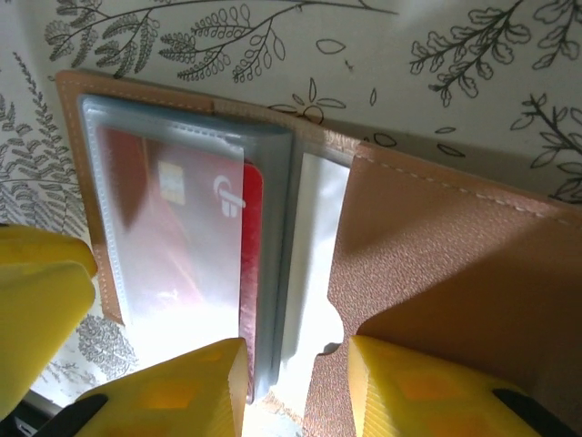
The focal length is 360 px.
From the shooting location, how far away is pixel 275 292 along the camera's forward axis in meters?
0.103

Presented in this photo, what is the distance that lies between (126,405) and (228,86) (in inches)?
2.93

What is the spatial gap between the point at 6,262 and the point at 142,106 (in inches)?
3.11

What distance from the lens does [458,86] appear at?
6.9 centimetres

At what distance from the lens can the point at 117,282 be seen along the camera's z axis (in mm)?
128

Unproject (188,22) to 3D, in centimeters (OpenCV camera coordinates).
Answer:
(-2.7, -5.0, 8.9)

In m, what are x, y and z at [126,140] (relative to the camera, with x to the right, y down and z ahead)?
(-0.045, -0.021, 0.096)

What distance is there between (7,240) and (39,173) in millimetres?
38

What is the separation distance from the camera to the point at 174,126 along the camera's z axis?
8.6 cm

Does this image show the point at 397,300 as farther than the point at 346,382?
No

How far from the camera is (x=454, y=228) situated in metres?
0.072

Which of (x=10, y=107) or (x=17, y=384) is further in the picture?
(x=10, y=107)

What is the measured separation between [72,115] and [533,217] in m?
0.136

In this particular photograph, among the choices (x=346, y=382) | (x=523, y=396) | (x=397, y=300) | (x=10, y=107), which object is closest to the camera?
(x=523, y=396)

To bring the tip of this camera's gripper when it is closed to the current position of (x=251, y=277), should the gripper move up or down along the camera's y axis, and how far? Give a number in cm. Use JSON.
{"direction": "up", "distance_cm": 2.0}

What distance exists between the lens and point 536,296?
0.068 metres

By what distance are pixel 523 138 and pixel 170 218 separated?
87 millimetres

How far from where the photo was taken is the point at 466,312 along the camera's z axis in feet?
0.247

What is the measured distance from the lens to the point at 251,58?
86mm

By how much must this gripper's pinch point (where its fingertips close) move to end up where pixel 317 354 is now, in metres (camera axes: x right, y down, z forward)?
(0.006, 0.006, 0.015)

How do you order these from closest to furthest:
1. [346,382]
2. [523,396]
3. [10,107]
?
1. [523,396]
2. [346,382]
3. [10,107]

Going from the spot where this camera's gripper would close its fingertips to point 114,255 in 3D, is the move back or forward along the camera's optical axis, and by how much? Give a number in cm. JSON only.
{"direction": "forward", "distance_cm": 2.9}

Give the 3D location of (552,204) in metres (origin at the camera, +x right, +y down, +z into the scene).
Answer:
(0.047, -0.002, 0.064)

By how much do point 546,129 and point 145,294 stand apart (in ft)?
0.399

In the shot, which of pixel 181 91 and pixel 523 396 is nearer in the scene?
pixel 523 396

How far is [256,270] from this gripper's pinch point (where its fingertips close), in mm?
24

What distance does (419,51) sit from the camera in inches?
2.75
